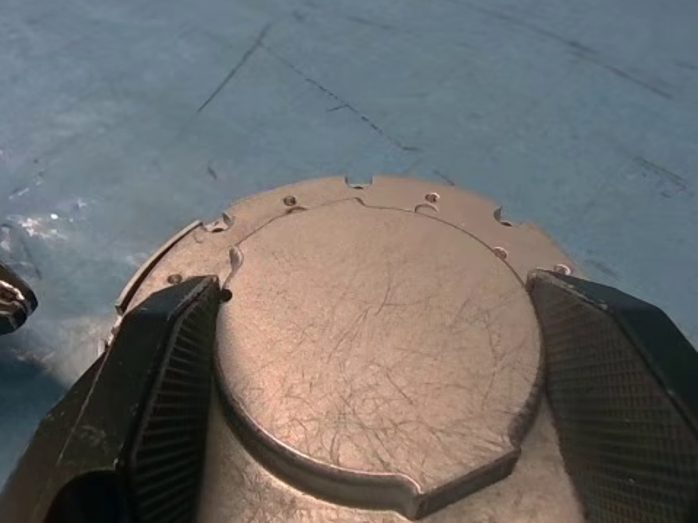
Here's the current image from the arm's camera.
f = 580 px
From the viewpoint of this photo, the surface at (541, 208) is 176 mm away.
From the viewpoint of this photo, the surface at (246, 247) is 111 mm away.
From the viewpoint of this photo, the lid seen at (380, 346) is 94 mm away.
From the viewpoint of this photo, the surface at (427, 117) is 203 mm away.
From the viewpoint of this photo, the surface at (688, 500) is 66 mm away.
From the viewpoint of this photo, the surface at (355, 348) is 94 mm away.
